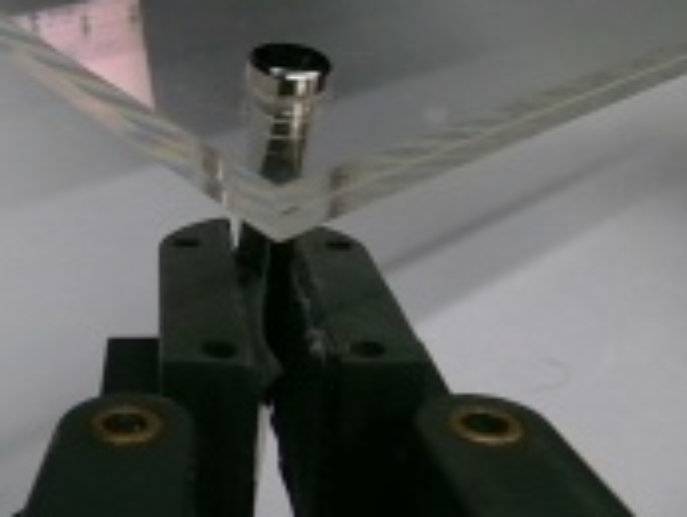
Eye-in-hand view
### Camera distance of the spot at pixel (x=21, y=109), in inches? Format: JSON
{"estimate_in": 8.5}

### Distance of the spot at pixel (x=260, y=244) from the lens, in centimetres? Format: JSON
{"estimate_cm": 10.0}

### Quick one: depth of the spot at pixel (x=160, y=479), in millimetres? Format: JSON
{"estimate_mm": 65}

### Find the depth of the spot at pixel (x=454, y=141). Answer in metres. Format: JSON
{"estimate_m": 0.104}

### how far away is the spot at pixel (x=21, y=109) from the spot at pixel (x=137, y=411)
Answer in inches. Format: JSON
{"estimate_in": 6.5}

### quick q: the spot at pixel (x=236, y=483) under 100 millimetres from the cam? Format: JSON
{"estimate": true}

